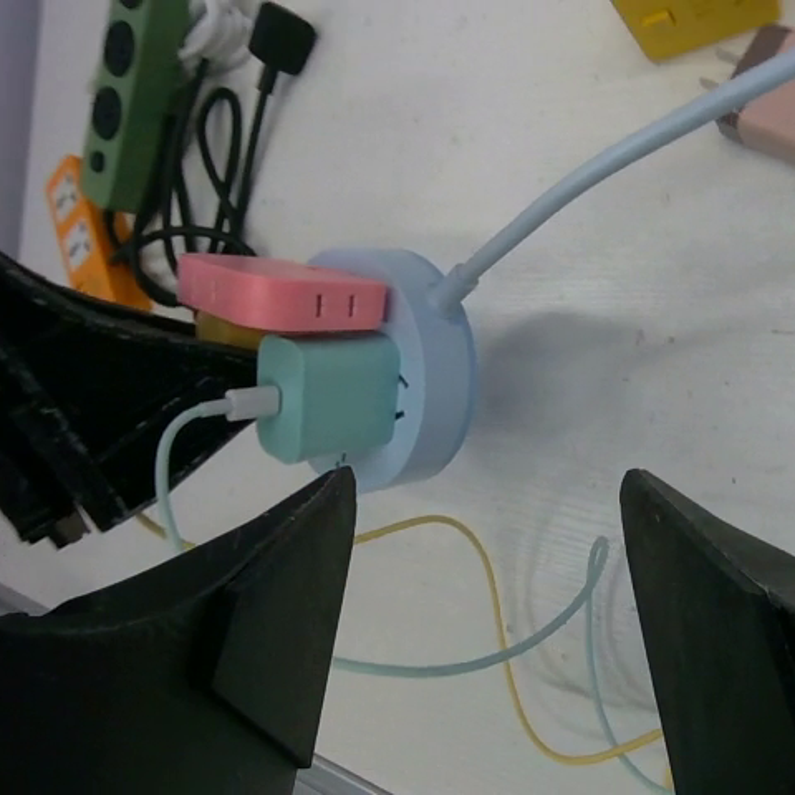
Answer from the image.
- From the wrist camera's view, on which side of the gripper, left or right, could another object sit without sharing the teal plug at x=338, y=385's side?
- right
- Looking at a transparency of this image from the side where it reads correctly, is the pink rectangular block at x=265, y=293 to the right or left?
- left
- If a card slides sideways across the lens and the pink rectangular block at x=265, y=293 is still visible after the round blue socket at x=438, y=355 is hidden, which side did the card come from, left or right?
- right
